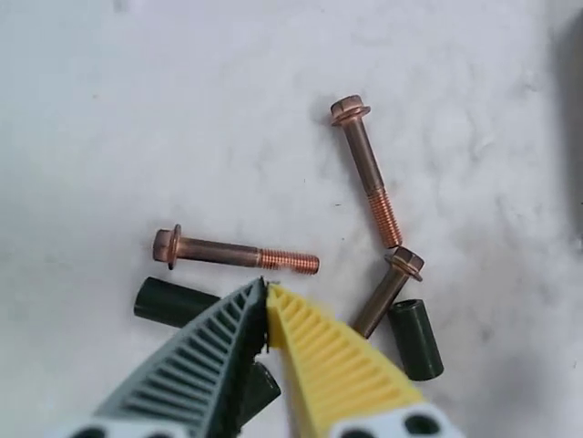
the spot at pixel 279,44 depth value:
214 mm
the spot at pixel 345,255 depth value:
203 mm
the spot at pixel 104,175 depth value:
200 mm
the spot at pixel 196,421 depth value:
80 mm
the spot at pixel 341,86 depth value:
212 mm
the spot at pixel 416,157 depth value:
210 mm
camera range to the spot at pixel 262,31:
214 mm
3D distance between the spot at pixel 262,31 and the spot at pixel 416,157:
103 mm
